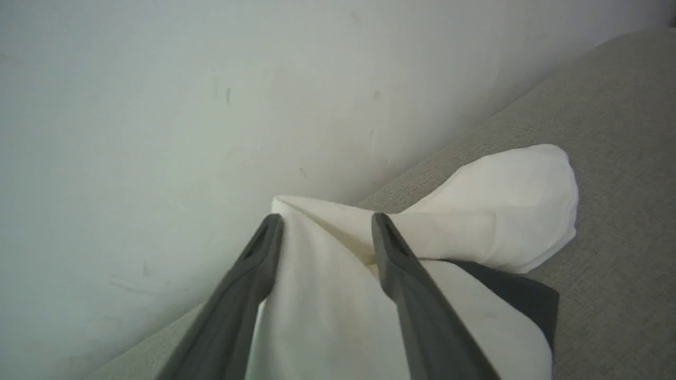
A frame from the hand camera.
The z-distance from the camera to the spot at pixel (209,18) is twenty centimetres.
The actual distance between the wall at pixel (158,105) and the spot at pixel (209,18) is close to eight centimetres.
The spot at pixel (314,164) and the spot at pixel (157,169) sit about sixteen centimetres from each other.
